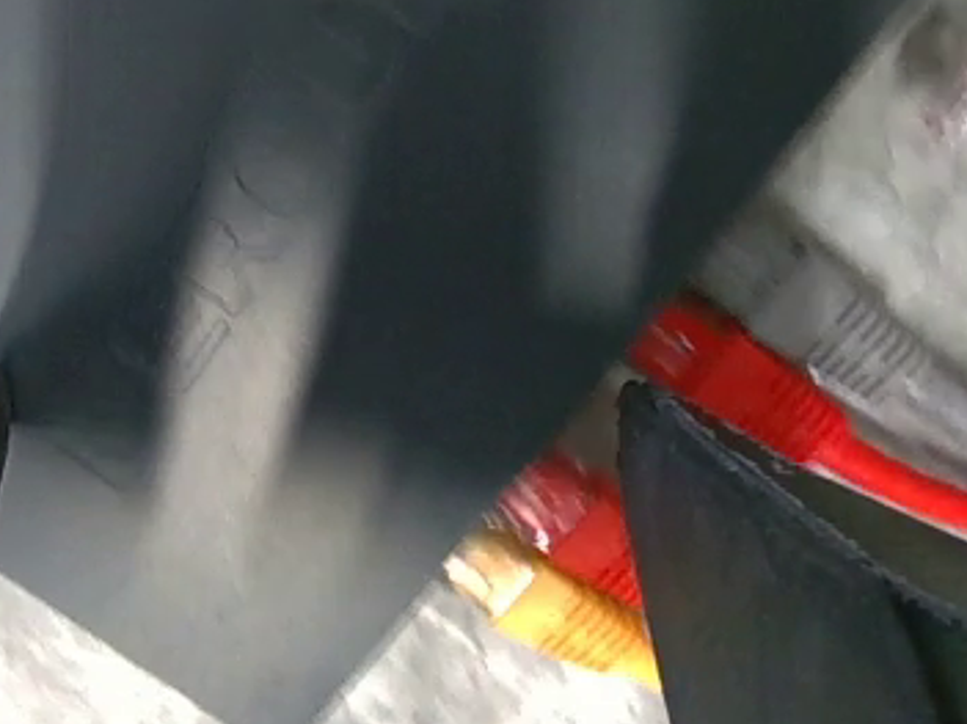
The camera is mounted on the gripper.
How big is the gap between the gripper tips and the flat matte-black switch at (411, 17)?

5.4 cm, roughly.

